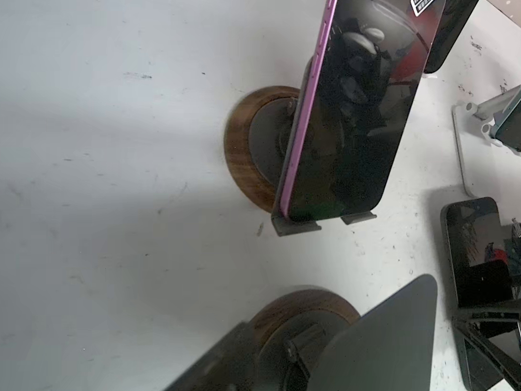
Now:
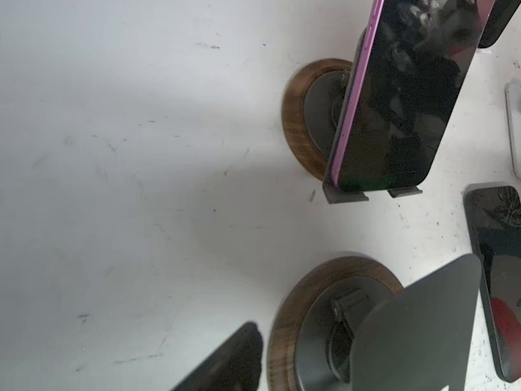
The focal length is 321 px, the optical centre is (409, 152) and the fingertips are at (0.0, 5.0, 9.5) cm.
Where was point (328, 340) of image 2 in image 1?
[282, 384]
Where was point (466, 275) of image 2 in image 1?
[424, 295]
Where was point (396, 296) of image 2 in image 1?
[354, 325]
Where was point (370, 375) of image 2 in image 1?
out of view
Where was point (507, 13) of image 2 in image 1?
[450, 40]
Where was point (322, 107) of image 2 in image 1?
[269, 136]
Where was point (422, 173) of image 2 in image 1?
[375, 197]
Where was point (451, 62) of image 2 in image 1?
[398, 87]
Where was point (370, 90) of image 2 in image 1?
[319, 117]
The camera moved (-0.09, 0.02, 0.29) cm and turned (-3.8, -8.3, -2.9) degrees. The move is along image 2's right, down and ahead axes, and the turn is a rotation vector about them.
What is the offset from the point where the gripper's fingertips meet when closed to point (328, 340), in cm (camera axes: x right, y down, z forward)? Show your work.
Match in image 1: (282, 384)
Lens distortion: small
With the camera's turn undone = (282, 384) rotated by (3.8, 8.3, 2.9) degrees = (327, 339)
Parallax in x = 327 − 328 = -1 px, too small to triangulate
Estimated depth ≈ 17.9 cm
Right of the camera ≈ -4.5 cm
Down from the camera ≈ 9.8 cm
From the fingertips = (right, down, depth) − fingertips = (-4.5, 9.8, 17.9) − (0.0, 5.0, 9.5) = (-4.5, 4.8, 8.4) cm
Between the fingers? no
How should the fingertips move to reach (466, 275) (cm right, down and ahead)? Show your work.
Match in image 1: (424, 295)
Lens distortion: small
With the camera's turn undone = (424, 295) rotated by (3.8, 8.3, 2.9) degrees = (463, 274)
Parallax in x = 463 − 466 = -3 px, too small to triangulate
Estimated depth ≈ 13.8 cm
Right of the camera ≈ 2.5 cm
Down from the camera ≈ 5.0 cm
From the fingertips = (right, down, depth) − fingertips = (2.5, 5.0, 13.8) − (0.0, 5.0, 9.5) = (2.5, 0.0, 4.3) cm
Between the fingers? no
